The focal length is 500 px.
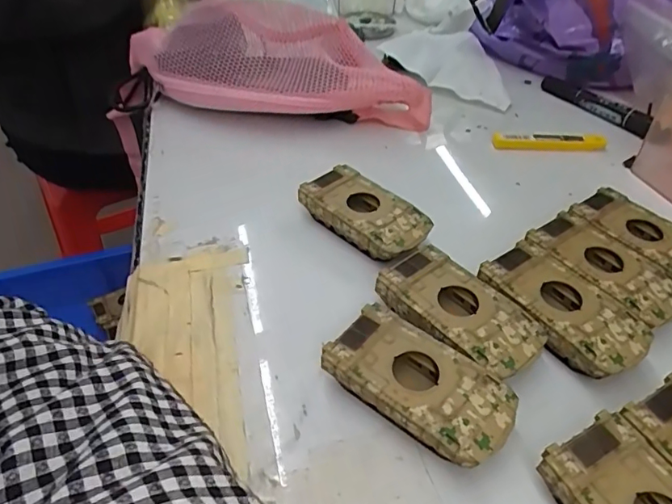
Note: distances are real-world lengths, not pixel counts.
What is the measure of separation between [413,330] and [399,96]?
26.9 centimetres

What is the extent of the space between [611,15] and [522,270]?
1.199 ft

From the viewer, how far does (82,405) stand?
20.8 cm

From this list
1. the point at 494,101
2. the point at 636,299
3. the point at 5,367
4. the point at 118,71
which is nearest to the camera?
the point at 5,367

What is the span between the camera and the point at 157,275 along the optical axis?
33.5 centimetres

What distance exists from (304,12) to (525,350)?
370 millimetres

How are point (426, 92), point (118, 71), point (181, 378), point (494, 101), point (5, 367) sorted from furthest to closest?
point (118, 71), point (494, 101), point (426, 92), point (181, 378), point (5, 367)

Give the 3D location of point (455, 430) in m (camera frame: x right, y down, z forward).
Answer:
(0.057, 0.085, 0.236)

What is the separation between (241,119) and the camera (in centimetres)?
47.7

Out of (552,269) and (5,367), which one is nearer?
(5,367)

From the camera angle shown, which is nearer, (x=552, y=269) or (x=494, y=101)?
(x=552, y=269)

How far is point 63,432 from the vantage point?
0.193 metres

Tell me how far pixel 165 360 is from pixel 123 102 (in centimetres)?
43.9

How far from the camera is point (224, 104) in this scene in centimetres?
46.8

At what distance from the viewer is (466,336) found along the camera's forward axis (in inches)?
10.88

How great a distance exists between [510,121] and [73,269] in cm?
58.0

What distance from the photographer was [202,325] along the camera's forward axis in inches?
11.95

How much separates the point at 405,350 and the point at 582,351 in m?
0.098

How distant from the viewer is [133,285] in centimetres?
33.3

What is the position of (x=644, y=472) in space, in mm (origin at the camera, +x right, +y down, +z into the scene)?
(139, 99, 223)

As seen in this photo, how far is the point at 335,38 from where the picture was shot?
49.3 cm

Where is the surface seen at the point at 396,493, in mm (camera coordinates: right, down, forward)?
(29, 115, 236)
